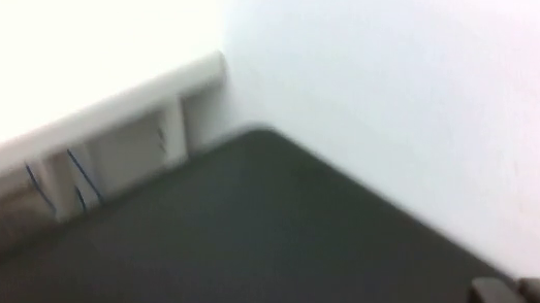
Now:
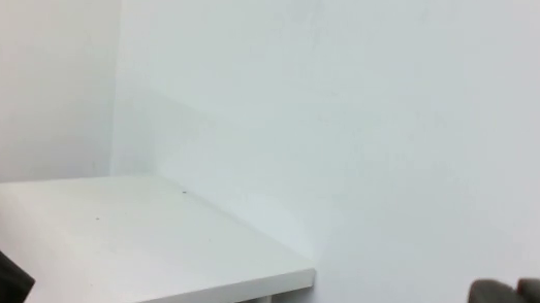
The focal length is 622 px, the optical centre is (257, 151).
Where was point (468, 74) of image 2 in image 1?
out of view
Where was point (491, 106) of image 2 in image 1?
out of view
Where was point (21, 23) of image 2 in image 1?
out of view
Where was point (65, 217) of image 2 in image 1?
out of view
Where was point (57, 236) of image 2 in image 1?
out of view
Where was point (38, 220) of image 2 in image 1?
out of view
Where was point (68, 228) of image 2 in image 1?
out of view
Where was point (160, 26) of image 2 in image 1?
out of view
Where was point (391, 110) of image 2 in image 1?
out of view
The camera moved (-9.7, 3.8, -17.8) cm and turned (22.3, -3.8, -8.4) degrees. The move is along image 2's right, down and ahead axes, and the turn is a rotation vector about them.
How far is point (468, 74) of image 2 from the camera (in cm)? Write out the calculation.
Match in image 1: out of view, so can't triangulate
Depth ≈ 68.5 cm
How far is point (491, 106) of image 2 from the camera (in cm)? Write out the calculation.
Match in image 1: out of view, so can't triangulate
Depth ≈ 66.7 cm
